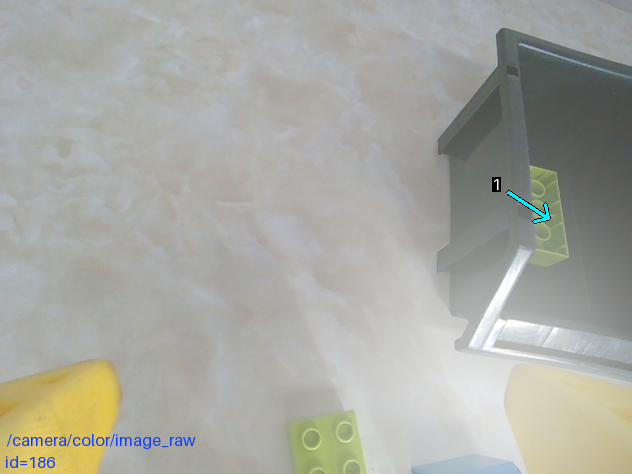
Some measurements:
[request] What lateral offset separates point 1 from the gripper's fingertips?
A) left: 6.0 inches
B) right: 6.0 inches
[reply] B
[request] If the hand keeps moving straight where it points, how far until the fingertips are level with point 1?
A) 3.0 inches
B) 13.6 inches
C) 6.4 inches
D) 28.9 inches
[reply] C
